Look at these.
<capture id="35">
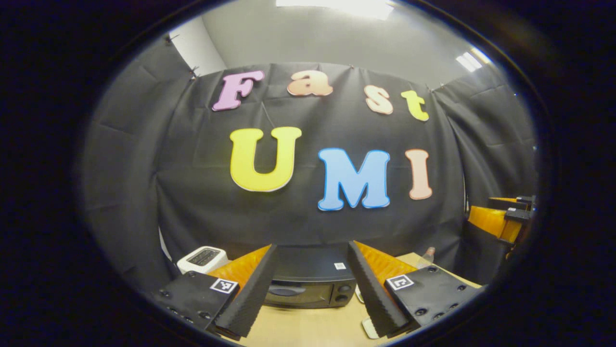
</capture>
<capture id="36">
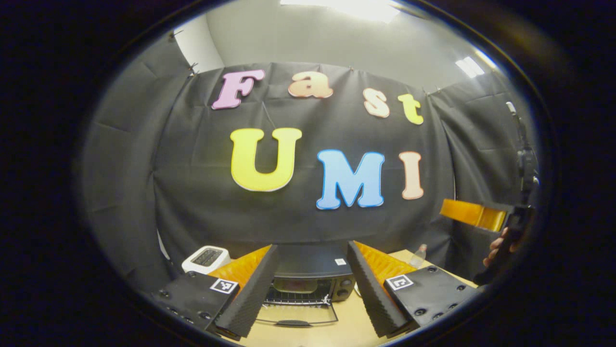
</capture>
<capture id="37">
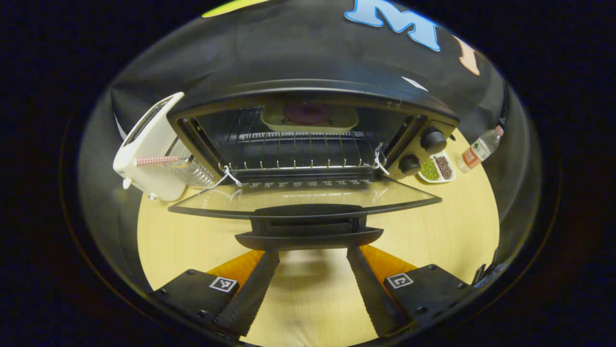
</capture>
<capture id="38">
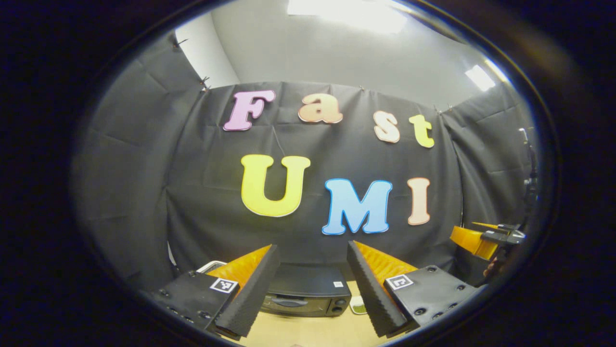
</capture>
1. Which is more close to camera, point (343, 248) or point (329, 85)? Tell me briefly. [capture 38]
Should be point (343, 248).
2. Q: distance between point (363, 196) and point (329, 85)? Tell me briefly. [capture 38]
Roughly 852 mm.
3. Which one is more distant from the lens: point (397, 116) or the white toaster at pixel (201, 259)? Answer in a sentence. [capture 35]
The more distant is point (397, 116).
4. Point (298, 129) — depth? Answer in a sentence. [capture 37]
It's about 230 mm away.
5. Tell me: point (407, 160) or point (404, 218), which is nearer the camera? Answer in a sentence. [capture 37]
I'd say point (407, 160).
